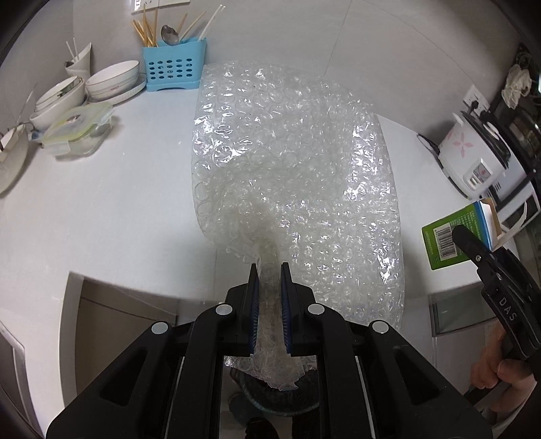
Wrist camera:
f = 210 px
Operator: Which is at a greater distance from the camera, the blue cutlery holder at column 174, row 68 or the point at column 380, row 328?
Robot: the blue cutlery holder at column 174, row 68
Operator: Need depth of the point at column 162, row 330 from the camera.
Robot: 6.1 centimeters
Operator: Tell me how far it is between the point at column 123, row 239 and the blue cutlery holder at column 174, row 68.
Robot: 41.6 centimeters
